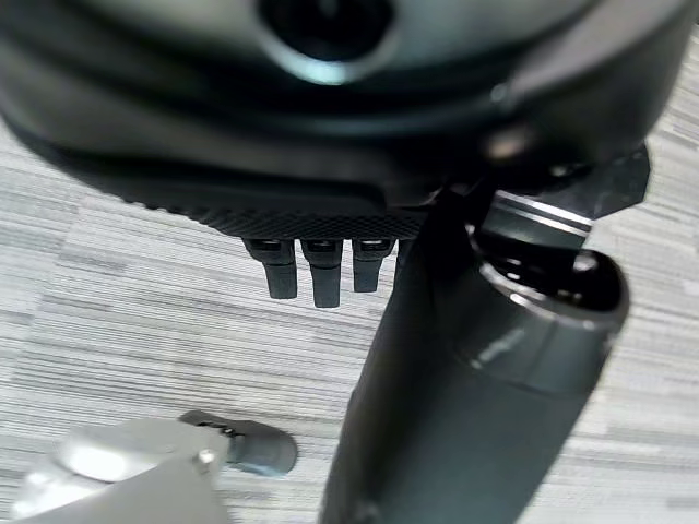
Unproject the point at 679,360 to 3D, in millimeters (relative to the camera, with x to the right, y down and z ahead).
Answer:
(670, 181, 702)

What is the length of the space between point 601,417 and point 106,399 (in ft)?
2.744

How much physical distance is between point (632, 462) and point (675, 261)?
43.3cm

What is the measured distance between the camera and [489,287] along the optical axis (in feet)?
0.175

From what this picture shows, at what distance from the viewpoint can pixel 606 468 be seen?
0.633 m

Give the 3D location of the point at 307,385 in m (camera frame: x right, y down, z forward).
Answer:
(-0.090, 0.173, 0.519)

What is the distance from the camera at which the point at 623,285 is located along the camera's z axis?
55mm

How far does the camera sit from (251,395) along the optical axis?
498 millimetres

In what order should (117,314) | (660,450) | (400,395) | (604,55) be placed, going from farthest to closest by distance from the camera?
(660,450), (117,314), (400,395), (604,55)

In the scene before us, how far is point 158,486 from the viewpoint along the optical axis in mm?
192

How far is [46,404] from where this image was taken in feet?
1.449

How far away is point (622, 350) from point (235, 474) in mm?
740

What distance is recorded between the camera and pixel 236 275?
0.511 meters

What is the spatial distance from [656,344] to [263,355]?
78.3 centimetres

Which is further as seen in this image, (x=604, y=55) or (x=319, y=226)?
(x=319, y=226)

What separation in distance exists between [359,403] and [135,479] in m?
0.194

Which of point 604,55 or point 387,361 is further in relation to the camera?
point 387,361

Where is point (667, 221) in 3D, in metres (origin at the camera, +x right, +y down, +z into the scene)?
(0.669, -0.120, 0.731)

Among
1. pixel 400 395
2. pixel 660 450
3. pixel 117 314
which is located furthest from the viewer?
pixel 660 450

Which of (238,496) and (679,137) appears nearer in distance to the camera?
(238,496)

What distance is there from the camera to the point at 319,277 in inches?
6.08

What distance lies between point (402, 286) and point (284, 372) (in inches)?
19.08

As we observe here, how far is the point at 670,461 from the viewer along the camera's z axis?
67.7 cm
